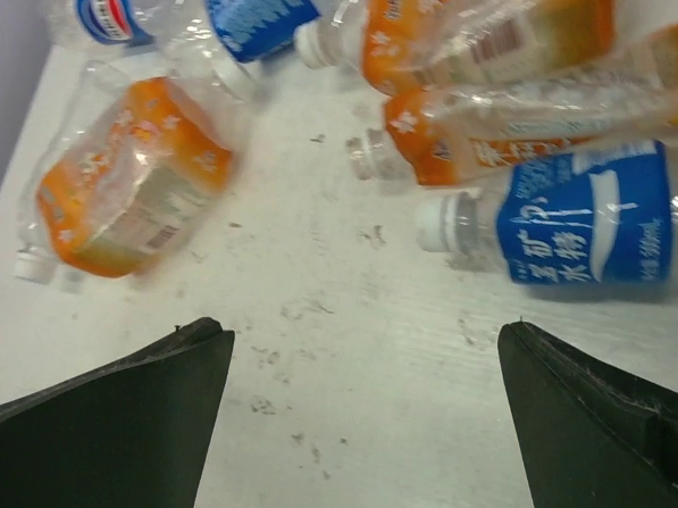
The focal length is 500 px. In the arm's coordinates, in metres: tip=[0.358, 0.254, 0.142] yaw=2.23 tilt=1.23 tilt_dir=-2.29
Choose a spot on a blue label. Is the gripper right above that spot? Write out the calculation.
Blue label: at (600, 224)
Going straight down, the gripper lands at: (486, 370)
Error right in the image ≈ 0.067 m
Error up in the image ≈ 0.048 m
Image right, in the arm's axes = (cos(yaw), sin(yaw)) = (cos(2.23), sin(2.23)) = (-0.612, 0.790)
Image up, in the arm's axes = (-sin(yaw), cos(yaw)) = (-0.790, -0.612)
Move = error right * image right + error up * image up = 0.067 * (-0.612, 0.790) + 0.048 * (-0.790, -0.612) = (-0.079, 0.024) m
Goal = tip + move = (0.358, 0.254) + (-0.079, 0.024) = (0.279, 0.278) m
Length of the move = sqrt((-0.079)^2 + 0.024^2) = 0.083 m
Lined up (within 0.02 m)? 0.083 >= 0.02, so no
